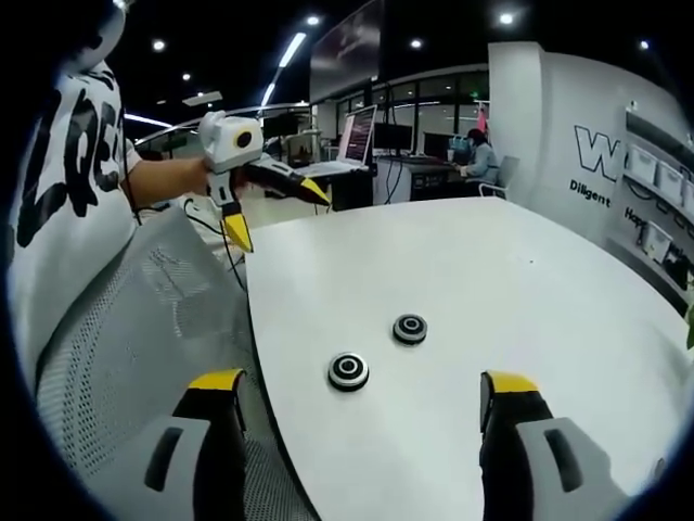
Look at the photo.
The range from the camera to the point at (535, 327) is 271 mm.
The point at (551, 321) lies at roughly 275 mm from the camera.
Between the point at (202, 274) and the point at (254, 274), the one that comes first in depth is the point at (202, 274).
